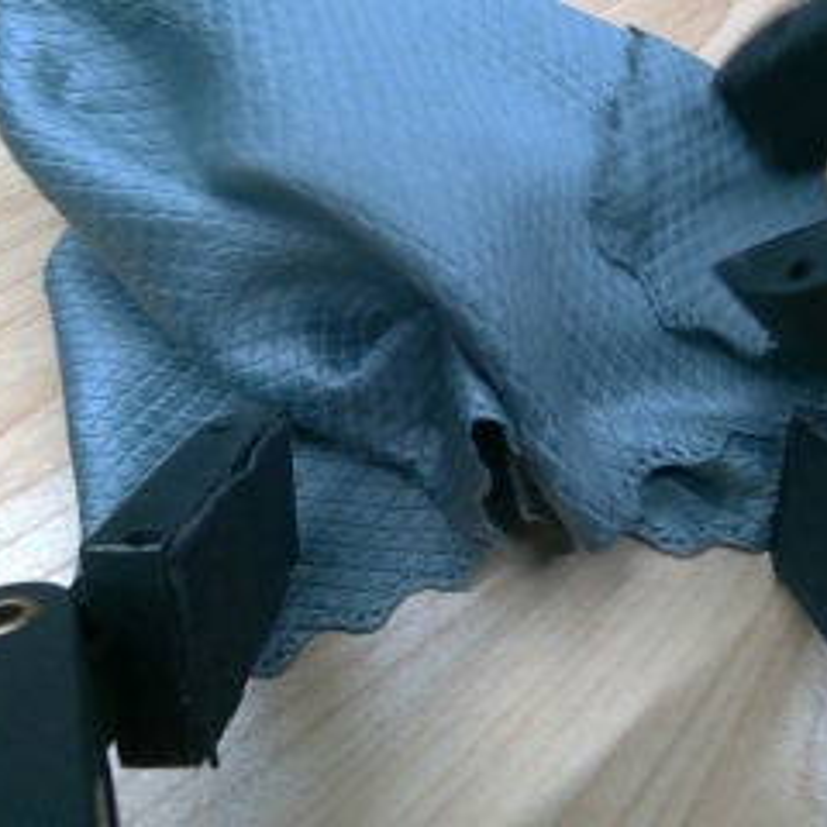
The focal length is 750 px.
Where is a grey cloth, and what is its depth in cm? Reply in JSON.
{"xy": [408, 201], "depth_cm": 8.4}
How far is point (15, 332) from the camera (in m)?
0.13
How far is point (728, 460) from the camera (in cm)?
10.5
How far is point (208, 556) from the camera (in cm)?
6.8
